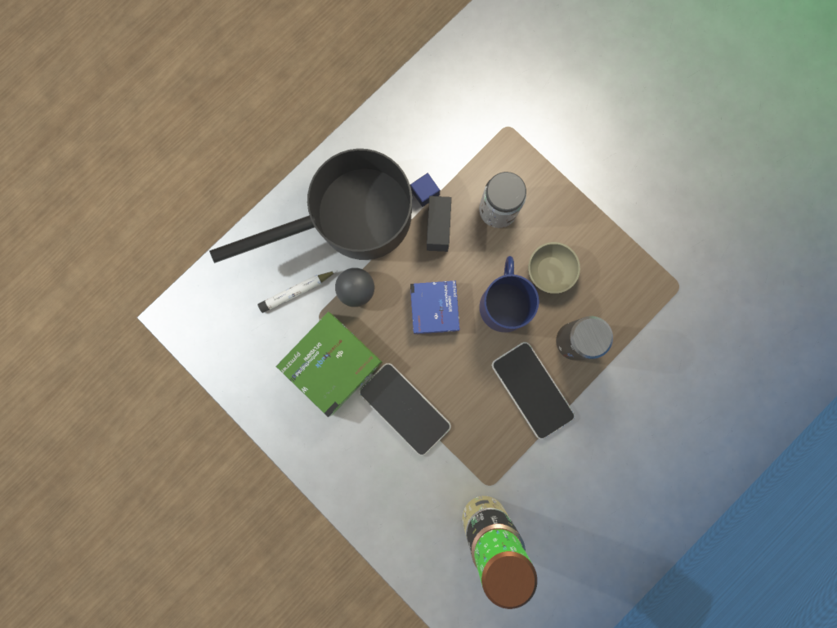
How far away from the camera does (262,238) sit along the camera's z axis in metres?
1.06

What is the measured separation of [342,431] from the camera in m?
1.14

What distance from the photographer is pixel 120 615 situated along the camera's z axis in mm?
1902

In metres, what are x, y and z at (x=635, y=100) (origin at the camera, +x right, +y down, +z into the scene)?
(0.386, -0.379, 1.187)

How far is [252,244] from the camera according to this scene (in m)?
1.05

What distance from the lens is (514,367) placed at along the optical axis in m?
1.14

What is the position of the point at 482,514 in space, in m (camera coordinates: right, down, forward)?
(0.095, 0.297, 0.988)

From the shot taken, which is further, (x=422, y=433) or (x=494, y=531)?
(x=422, y=433)

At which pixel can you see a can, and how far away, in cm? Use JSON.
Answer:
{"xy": [505, 569], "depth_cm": 78.5}

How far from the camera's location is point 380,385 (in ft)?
3.73

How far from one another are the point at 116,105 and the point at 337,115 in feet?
2.23

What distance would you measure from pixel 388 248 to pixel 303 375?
0.25m

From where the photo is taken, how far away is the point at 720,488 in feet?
3.69

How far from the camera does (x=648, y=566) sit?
111.4cm

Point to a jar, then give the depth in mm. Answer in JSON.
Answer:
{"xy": [503, 199], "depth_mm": 1049}

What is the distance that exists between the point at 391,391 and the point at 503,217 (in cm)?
34.6

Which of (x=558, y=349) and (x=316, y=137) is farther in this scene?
(x=316, y=137)

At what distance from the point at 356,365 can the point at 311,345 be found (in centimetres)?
8.2

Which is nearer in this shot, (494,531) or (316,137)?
(494,531)
